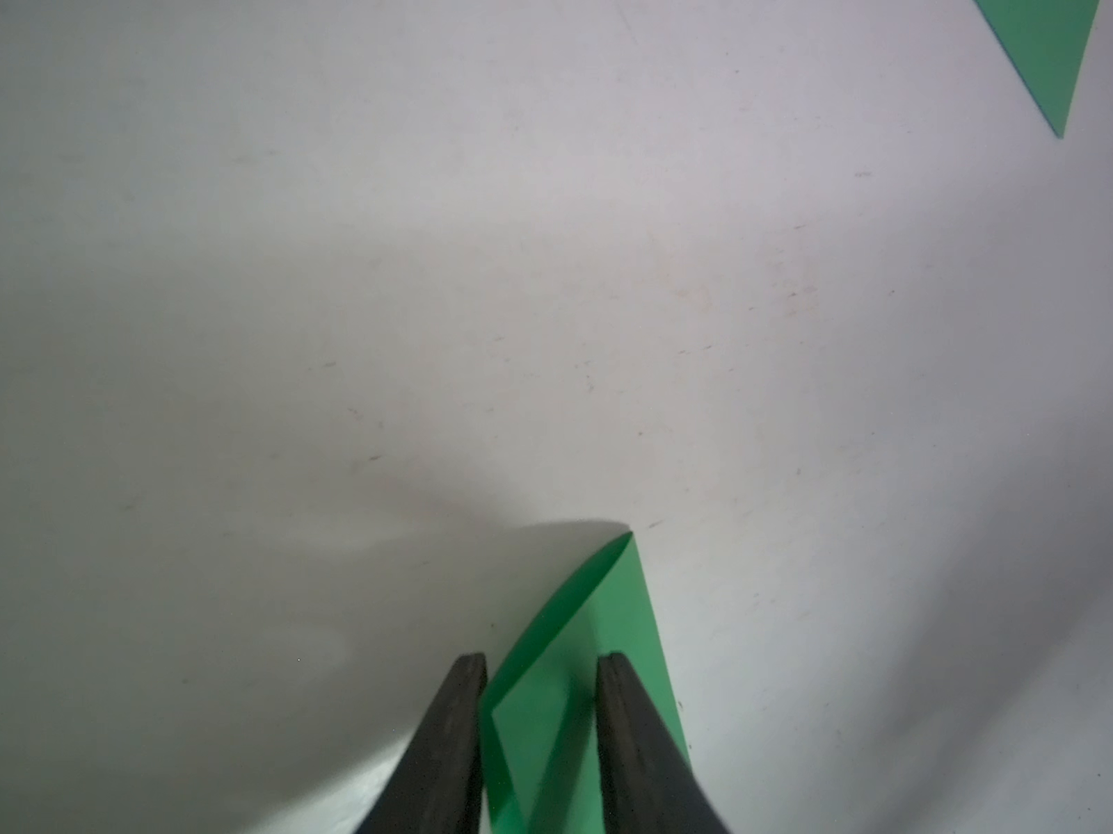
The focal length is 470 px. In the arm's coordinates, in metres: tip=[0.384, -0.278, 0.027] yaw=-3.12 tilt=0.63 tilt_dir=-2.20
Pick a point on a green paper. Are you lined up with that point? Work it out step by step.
Green paper: at (536, 707)
Where the gripper would land if lowered straight down: (546, 675)
Error right in the image ≈ -0.003 m
Error up in the image ≈ -0.004 m
Image right, in the arm's axes = (cos(yaw), sin(yaw)) = (cos(-3.12), sin(-3.12)) = (-1.000, -0.022)
Image up, in the arm's axes = (-sin(yaw), cos(yaw)) = (0.022, -1.000)
Move = error right × image right + error up × image up = -0.003 × (-1.000, -0.022) + (-0.004) × (0.022, -1.000) = (0.003, 0.004) m
Goal = tip + move = (0.384, -0.278) + (0.003, 0.004) = (0.387, -0.274) m
Length of the move = √(0.003² + 0.004²) = 0.005 m
Lined up (within 0.02 m)? 0.005 < 0.02, so yes
